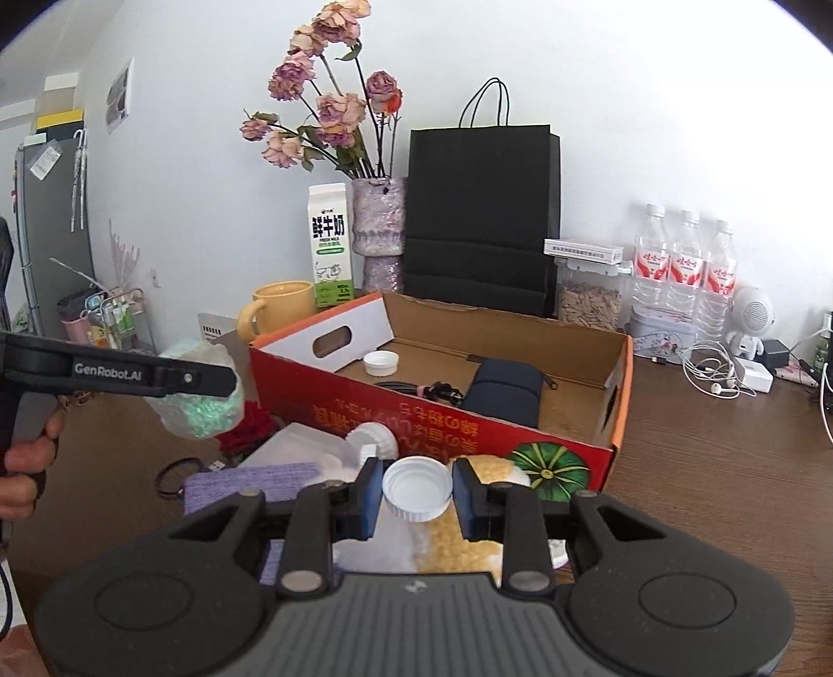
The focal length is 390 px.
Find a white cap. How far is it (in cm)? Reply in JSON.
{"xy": [416, 487], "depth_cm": 12.9}
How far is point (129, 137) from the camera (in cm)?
118.8
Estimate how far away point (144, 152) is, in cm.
115.0
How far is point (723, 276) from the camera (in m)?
0.457
